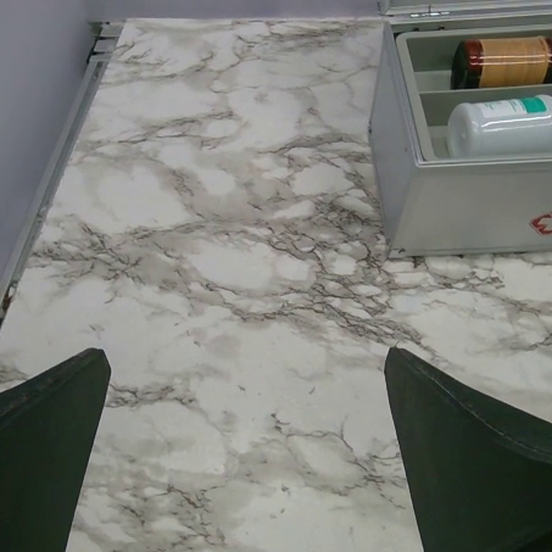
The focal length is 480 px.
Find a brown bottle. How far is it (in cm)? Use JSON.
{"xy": [485, 61], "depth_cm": 35.8}
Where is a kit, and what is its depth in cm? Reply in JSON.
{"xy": [509, 149], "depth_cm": 33.1}
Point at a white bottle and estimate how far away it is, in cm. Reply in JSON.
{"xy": [536, 124], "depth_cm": 32.6}
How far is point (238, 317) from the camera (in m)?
0.407
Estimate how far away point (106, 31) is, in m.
0.616
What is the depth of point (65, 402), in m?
0.117
